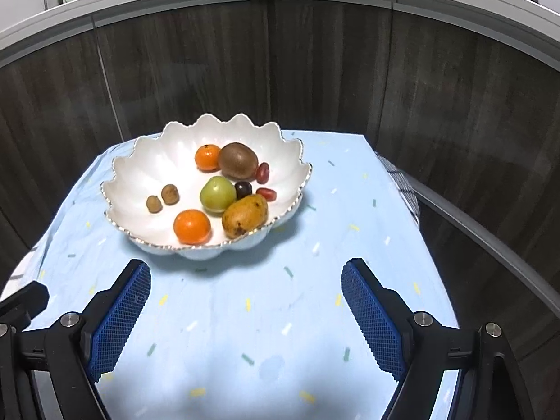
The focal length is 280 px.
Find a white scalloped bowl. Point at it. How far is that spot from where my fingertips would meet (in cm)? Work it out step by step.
Where the fingertips would meet: pixel (246, 262), depth ≈ 12.9 cm
White scalloped bowl: pixel (162, 160), depth ≈ 44.7 cm
Ahead = object depth - fingertip depth = 44.7 - 12.9 = 31.8 cm
Right of the fingertips ≈ -13.7 cm
Down from the fingertips ≈ -7.8 cm
Straight-line distance = sqrt(ahead^2 + right^2 + down^2) = sqrt(31.8^2 + (-13.7)^2 + (-7.8)^2) = 35.5 cm
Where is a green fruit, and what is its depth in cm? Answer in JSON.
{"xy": [217, 193], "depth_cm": 35.2}
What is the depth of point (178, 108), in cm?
67.5
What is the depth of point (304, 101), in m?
0.681
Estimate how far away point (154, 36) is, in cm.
54.3
